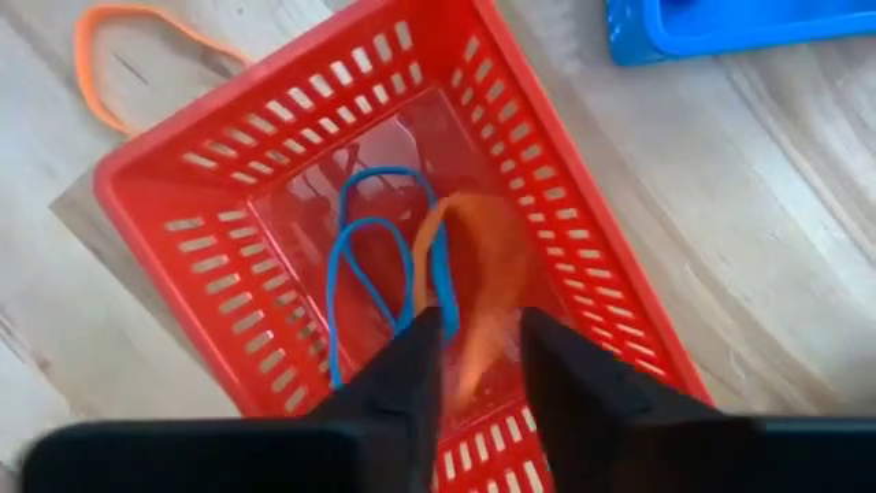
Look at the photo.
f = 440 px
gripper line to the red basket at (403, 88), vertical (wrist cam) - 2.1 inches up
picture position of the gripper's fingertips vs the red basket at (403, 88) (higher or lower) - lower
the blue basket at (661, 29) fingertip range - 3.4 inches
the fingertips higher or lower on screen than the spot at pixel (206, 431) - higher
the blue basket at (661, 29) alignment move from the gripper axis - 1.8 inches right, then 2.7 inches up
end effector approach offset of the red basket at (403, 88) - 2.7 inches
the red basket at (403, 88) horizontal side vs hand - left
